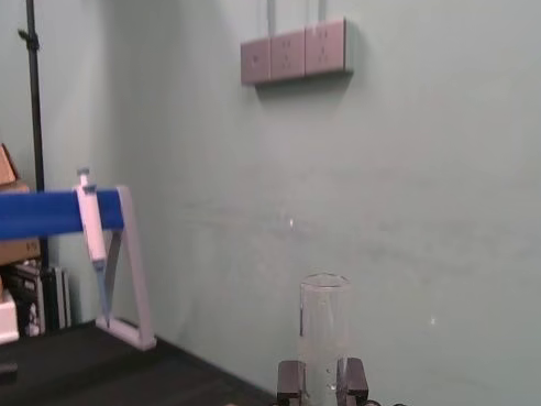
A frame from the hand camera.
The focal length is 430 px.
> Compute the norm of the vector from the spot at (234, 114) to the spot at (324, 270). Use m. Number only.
0.42
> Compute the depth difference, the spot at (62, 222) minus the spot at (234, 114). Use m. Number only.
-0.34
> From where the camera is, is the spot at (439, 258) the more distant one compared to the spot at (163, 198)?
no
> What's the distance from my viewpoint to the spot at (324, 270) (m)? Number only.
0.87
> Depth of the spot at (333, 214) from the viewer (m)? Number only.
0.85
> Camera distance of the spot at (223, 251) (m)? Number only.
1.08
